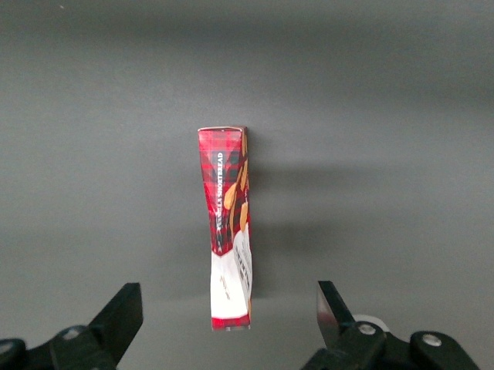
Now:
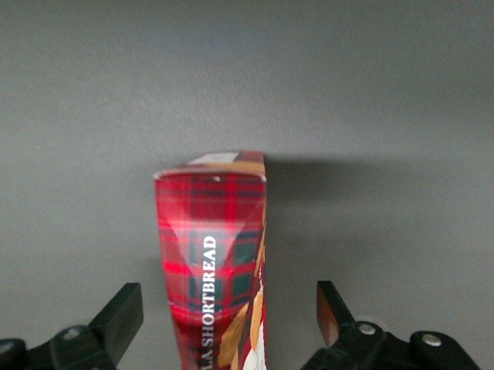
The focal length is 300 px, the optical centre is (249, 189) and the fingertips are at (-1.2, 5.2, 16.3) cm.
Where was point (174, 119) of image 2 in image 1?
[195, 109]
